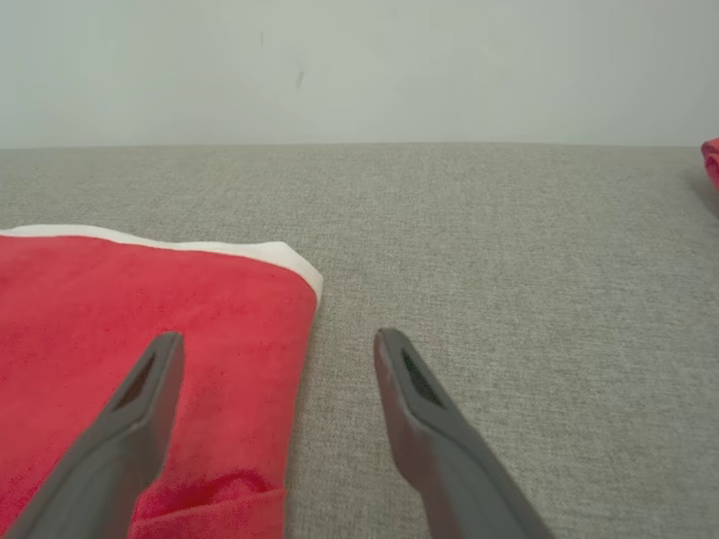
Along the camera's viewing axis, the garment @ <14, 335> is 5.5 in out.
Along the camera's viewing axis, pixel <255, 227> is 10.3 in out.
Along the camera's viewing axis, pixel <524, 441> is 6.0 in out.
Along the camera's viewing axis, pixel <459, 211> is 10.4 in out.
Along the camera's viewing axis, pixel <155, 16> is 17.8 in out.
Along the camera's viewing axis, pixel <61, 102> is 19.8 in out.
